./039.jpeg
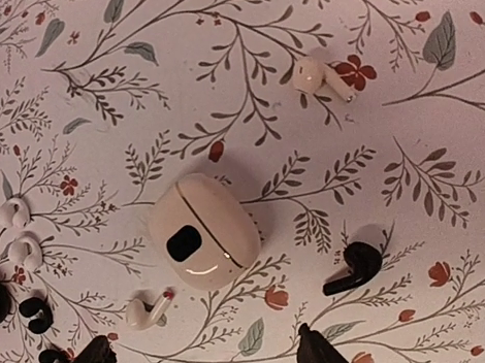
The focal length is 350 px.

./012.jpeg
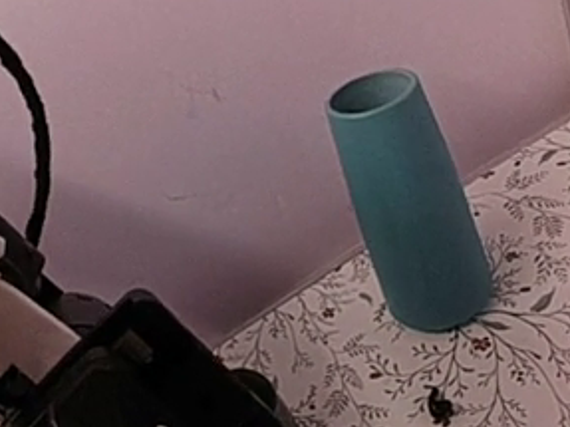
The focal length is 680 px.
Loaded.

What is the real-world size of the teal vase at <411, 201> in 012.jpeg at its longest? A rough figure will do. 0.22m.
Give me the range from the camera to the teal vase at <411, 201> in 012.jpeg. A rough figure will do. 0.50m.
